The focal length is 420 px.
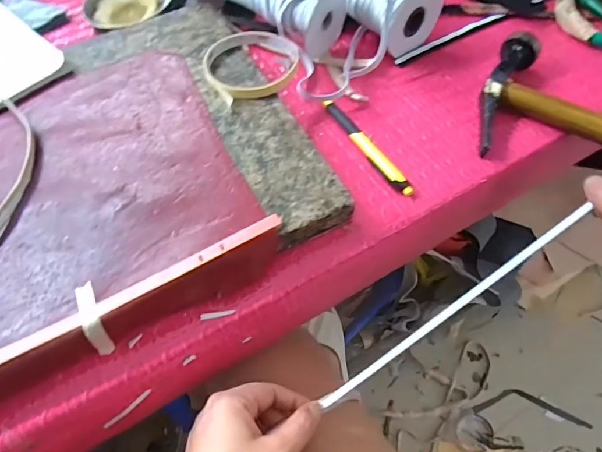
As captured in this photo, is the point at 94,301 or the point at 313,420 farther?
the point at 313,420

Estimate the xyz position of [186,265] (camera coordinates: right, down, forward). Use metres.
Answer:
(-0.076, 0.027, 0.282)

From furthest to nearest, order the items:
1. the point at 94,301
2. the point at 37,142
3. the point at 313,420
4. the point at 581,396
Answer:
the point at 581,396, the point at 37,142, the point at 313,420, the point at 94,301

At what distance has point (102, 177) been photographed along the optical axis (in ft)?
1.071

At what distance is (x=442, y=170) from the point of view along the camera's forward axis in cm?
35.5

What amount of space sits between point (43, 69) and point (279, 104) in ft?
0.708

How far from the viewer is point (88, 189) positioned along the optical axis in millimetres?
319

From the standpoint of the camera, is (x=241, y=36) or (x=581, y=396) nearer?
(x=241, y=36)

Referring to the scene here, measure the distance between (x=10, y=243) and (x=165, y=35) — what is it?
0.241 meters

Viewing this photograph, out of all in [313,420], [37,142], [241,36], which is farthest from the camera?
[241,36]

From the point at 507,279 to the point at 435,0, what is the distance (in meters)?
0.804

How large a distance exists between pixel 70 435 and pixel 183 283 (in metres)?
0.132

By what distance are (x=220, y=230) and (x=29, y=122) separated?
0.198 m

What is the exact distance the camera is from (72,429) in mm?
288

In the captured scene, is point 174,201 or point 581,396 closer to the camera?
point 174,201

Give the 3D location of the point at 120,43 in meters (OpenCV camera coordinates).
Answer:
(-0.175, -0.177, 0.411)

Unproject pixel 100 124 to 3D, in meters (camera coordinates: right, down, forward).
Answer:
(-0.170, -0.086, 0.358)

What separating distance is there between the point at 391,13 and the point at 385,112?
0.291ft

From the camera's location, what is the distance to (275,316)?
31.6cm

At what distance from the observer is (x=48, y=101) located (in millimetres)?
367

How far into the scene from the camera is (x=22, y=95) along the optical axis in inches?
14.36

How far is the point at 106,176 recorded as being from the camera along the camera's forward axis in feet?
1.071

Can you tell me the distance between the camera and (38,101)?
36.6 centimetres
